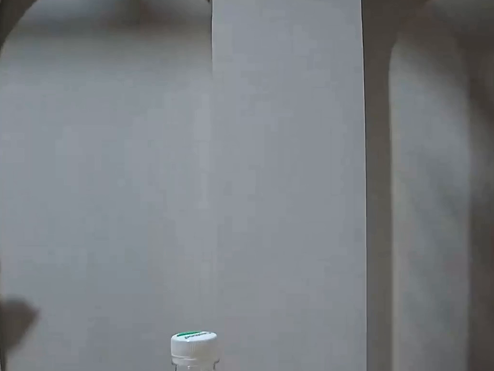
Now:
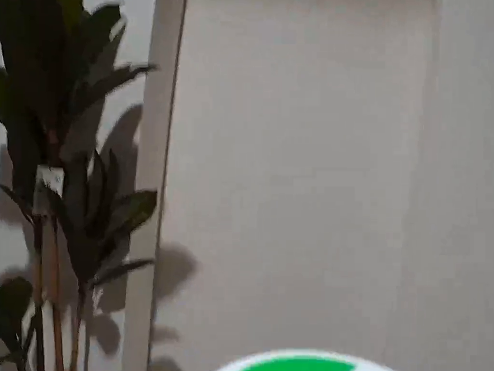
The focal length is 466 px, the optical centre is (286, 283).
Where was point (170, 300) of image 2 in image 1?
[17, 350]
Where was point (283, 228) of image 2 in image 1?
[112, 266]
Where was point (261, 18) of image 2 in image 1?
[64, 83]
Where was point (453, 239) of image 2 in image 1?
[252, 251]
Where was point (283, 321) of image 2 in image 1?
[126, 348]
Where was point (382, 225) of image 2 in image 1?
[197, 248]
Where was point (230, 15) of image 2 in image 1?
[36, 84]
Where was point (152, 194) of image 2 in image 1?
out of view
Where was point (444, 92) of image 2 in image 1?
[223, 132]
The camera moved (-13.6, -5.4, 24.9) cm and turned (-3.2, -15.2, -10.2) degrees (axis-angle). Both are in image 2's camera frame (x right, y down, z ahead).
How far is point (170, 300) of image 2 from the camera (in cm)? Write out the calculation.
Match in image 1: (17, 350)
Lens distortion: too large to triangulate
Depth ≈ 160.6 cm
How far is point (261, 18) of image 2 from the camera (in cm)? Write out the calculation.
Match in image 1: (64, 83)
Lens distortion: too large to triangulate
Depth ≈ 143.9 cm
